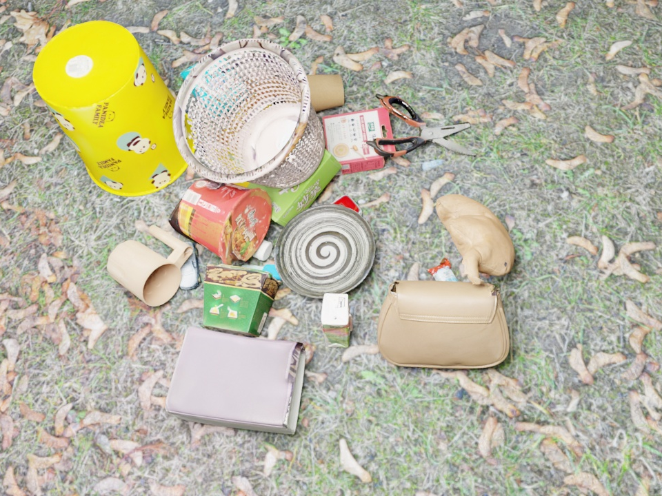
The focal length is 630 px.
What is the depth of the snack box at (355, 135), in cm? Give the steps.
Edge pixels: (326, 145), (393, 134)
Real size ≈ 12.9 cm
Apparent size = sqrt((393 - 326)^2 + (145 - 134)^2) = 68 px
Distance = focal length * real size / apparent size = 630 * 12.9 / 68 = 119.5 cm
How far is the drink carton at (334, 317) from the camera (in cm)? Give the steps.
Edge pixels: (336, 293), (336, 346)
Real size ≈ 8.6 cm
Apparent size = 346 - 293 = 53 px
Distance = focal length * real size / apparent size = 630 * 8.6 / 53 = 102.2 cm
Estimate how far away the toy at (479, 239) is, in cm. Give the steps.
Edge pixels: (444, 195), (481, 283)
Real size ≈ 15.5 cm
Apparent size = sqrt((481 - 444)^2 + (283 - 195)^2) = 95 px
Distance = focal length * real size / apparent size = 630 * 15.5 / 95 = 102.8 cm
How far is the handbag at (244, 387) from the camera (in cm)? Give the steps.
Edge pixels: (173, 371), (301, 390)
Real size ≈ 20.7 cm
Apparent size = sqrt((301 - 173)^2 + (390 - 371)^2) = 129 px
Distance = focal length * real size / apparent size = 630 * 20.7 / 129 = 101.1 cm
